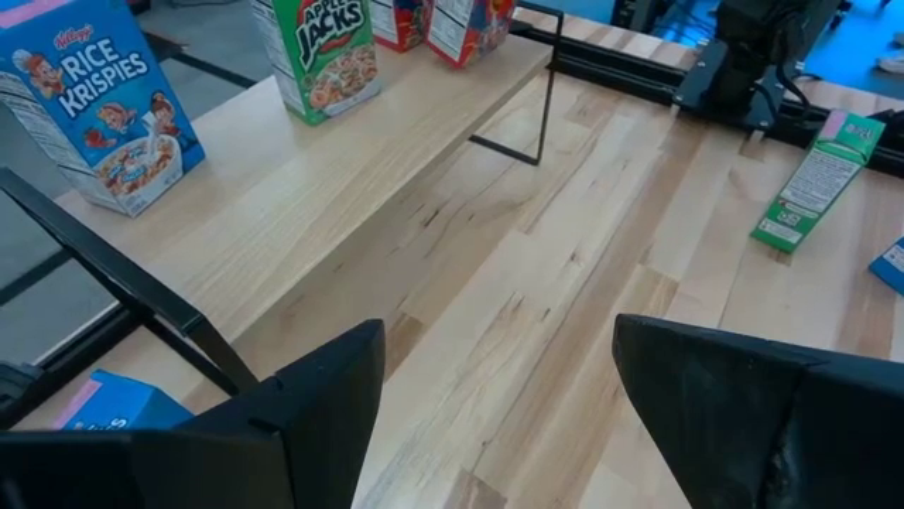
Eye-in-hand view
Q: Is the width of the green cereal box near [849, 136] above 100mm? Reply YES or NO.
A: NO.
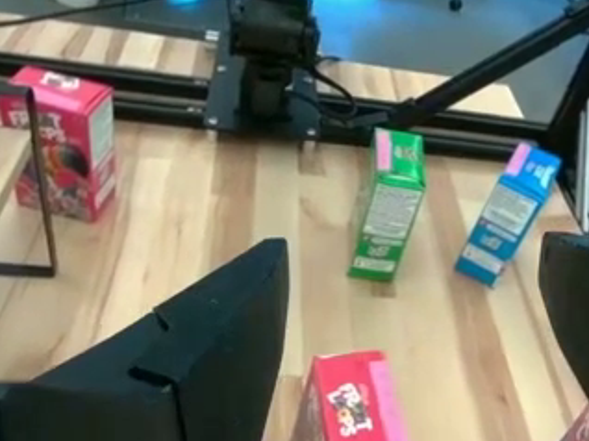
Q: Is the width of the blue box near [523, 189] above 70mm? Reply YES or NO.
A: NO.
